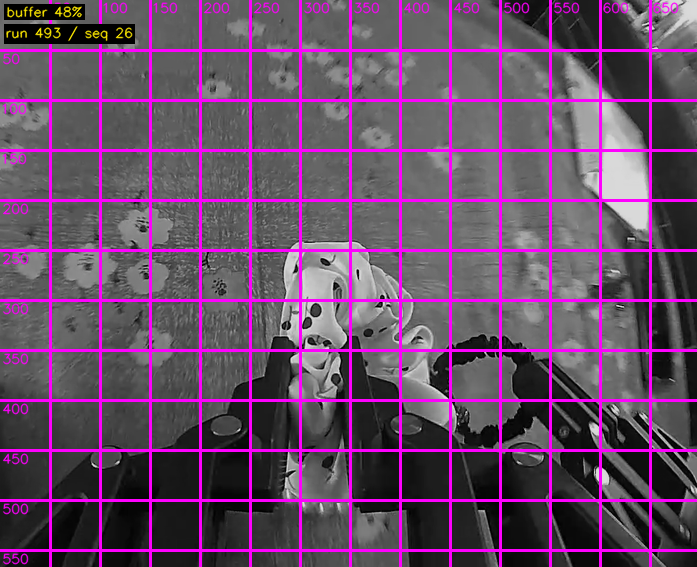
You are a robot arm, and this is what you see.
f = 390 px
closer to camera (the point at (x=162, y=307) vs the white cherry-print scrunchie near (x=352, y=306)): white cherry-print scrunchie near (x=352, y=306)
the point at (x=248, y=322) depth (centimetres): 18.6
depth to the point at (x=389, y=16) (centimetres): 30.1
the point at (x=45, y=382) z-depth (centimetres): 13.9
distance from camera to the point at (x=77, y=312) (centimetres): 15.3
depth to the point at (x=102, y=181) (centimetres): 17.4
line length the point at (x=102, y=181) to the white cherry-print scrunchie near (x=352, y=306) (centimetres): 15.1
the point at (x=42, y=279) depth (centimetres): 15.0
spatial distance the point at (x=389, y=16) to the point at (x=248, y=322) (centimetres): 29.9
